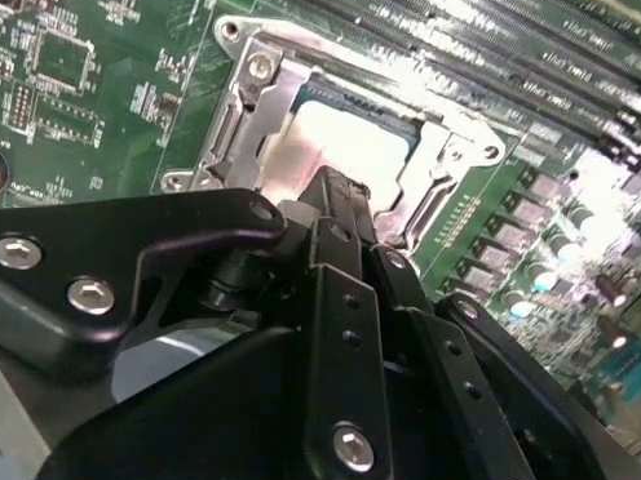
(1) So is the cpu at 321,151 further from the camera than 10 in, would you say? (yes/no)
Solution: No
(2) Give me the depth of the green motherboard at 57,62. Round it.
Solution: About 6 in from the camera.
(3) I'd like to know which is nearer the camera: the spot at 471,121 or the spot at 436,448.
Solution: The spot at 436,448.
